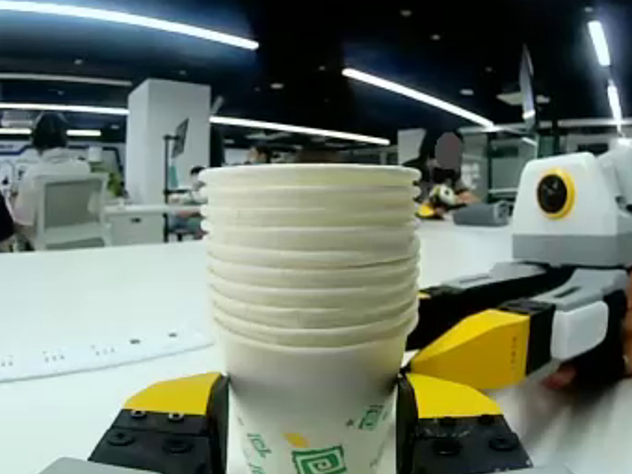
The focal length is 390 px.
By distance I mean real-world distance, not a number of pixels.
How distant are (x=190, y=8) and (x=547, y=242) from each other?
3.851 m

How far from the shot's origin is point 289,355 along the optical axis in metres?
0.103

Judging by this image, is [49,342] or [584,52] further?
[584,52]

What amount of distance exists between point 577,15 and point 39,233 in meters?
4.734

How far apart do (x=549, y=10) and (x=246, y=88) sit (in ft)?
13.658

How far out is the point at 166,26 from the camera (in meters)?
3.335

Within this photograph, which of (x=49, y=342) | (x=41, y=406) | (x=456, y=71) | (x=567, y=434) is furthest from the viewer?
(x=456, y=71)

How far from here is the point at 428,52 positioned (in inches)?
163.91

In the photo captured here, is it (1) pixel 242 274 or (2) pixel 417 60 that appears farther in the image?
(2) pixel 417 60

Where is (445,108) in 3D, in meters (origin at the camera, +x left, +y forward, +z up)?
(-1.893, 5.332, 1.846)

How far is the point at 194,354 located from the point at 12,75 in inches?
246.10

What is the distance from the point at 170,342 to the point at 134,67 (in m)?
5.448

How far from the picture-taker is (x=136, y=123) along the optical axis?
5.101 metres

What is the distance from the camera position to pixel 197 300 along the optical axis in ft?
1.407

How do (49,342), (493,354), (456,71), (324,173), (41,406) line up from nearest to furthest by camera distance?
(324,173) → (493,354) → (41,406) → (49,342) → (456,71)

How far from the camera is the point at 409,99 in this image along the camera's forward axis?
17.446 feet

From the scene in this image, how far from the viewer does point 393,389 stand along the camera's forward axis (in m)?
0.122

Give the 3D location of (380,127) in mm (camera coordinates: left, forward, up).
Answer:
(-907, 5375, 1538)

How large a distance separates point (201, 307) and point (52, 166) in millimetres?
1917

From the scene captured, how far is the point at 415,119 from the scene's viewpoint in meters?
5.372

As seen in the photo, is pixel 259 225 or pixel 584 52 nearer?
pixel 259 225

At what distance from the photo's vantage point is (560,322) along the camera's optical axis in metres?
0.129

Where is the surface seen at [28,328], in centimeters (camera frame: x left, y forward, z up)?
(26.4, 28.7, -9.1)
